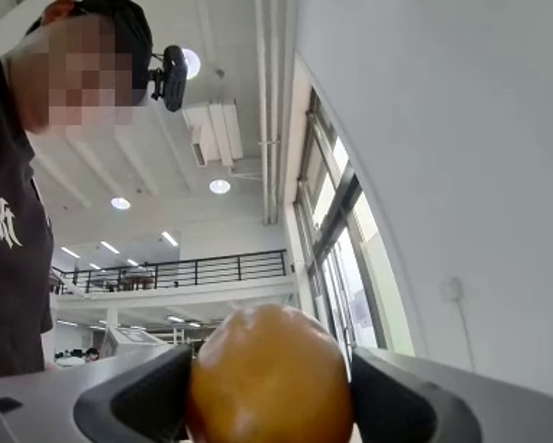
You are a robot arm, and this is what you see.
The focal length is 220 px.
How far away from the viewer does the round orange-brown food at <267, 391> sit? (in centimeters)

About 7.1 cm.

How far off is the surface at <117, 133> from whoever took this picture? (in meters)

Its depth is about 4.091 m.

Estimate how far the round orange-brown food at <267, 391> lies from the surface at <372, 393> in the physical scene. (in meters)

~0.046 m

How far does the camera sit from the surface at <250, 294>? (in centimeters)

I'd say 540.9 cm.

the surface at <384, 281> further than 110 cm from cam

yes

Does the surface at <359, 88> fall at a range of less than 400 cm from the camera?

yes

